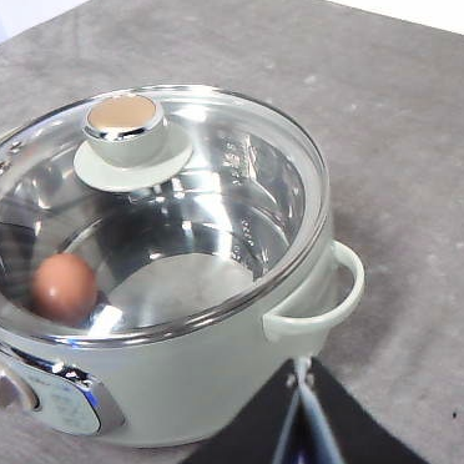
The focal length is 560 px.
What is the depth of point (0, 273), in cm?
35.5
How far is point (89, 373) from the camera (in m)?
0.303
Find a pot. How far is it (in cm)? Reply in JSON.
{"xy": [180, 200], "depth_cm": 45.2}
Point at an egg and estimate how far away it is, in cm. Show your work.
Location: (62, 283)
Opposite edges: (35, 273), (95, 303)
Size in the image = sqrt((95 - 35)^2 + (303 - 273)^2) = 67 px
True size ≈ 4.4 cm
Distance = focal length * true size / size in the image = 560 * 4.4 / 67 = 36.8 cm
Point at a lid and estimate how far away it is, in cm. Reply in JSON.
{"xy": [140, 212], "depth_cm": 45.1}
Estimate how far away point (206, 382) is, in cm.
32.3
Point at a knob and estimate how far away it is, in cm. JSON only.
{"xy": [5, 387], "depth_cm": 31.9}
